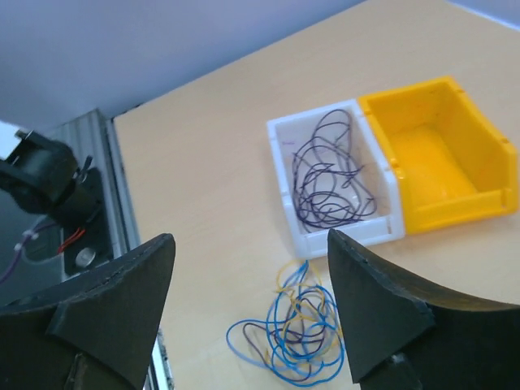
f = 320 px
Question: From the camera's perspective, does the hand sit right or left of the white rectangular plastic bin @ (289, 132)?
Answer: left

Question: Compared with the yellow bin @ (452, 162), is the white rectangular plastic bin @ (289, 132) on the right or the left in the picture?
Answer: left

